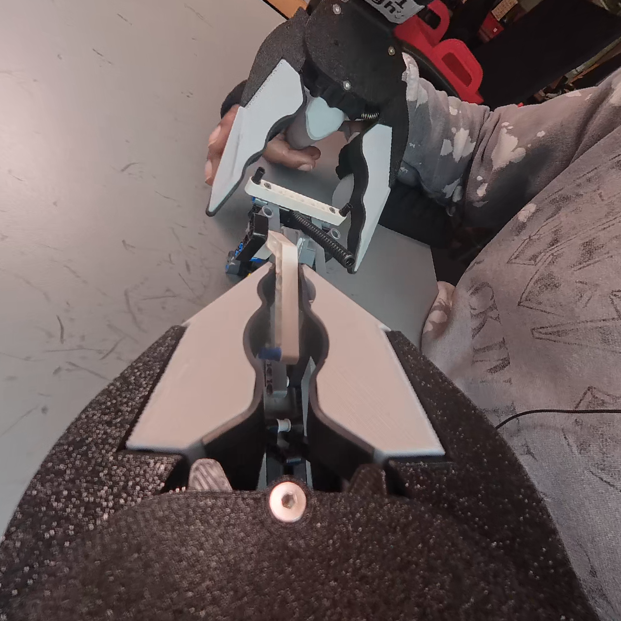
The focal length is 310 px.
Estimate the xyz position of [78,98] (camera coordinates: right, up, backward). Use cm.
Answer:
(-16.5, 15.1, -20.6)

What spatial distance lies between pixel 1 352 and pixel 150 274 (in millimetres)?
77

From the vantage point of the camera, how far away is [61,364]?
13.8 cm

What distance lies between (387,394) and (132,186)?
0.212 metres

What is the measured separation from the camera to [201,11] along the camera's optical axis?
1.172ft

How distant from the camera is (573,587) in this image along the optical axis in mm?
51

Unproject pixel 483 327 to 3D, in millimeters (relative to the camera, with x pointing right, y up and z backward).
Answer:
(145, -14, -277)

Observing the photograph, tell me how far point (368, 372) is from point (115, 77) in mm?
306

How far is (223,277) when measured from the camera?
210mm

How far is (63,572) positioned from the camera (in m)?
0.043

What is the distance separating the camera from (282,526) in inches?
2.01

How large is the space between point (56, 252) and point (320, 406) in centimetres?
16.9

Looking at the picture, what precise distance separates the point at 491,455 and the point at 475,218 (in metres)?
0.401

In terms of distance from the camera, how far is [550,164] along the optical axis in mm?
325

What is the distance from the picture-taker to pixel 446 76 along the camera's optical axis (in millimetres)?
843

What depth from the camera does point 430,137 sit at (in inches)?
13.48

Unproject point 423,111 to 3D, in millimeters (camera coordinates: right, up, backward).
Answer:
(115, 204, -324)

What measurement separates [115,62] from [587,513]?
455 mm
